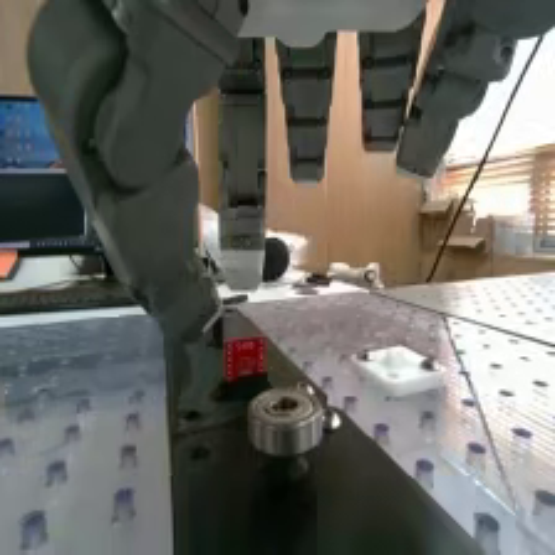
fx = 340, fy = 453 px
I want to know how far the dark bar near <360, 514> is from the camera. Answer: approximately 90 millimeters
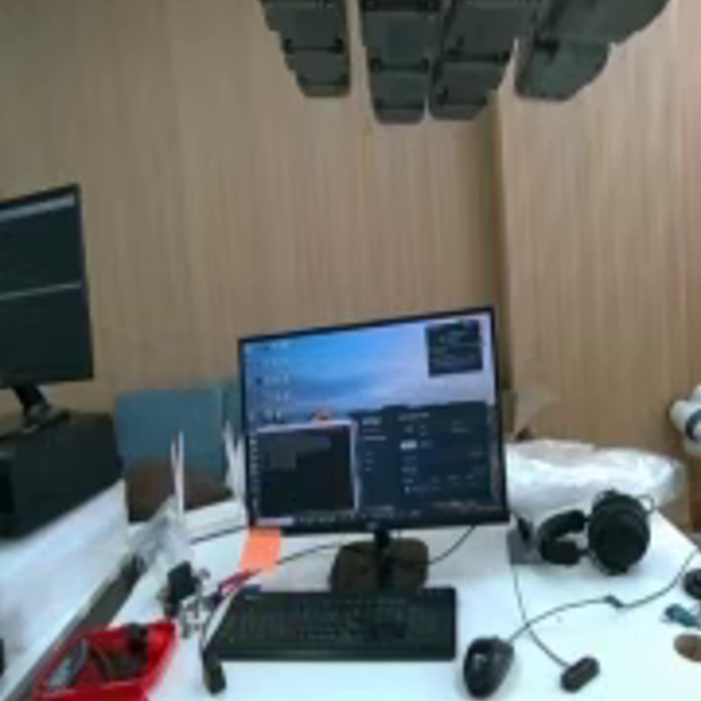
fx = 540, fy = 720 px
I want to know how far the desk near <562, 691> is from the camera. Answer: approximately 775 millimeters
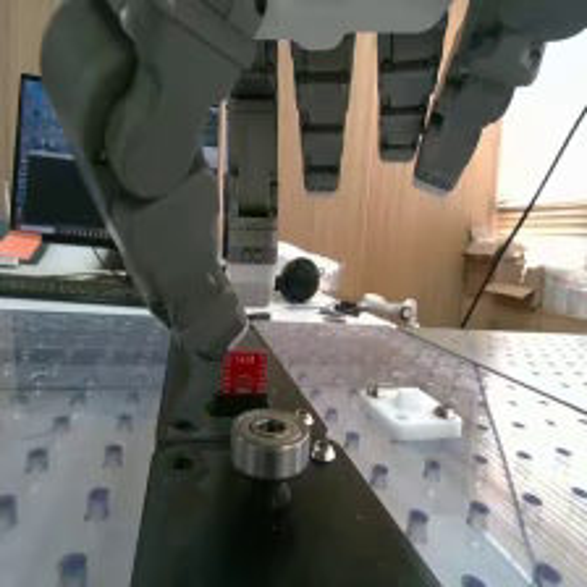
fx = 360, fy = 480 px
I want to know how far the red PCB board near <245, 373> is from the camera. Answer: approximately 156 millimeters
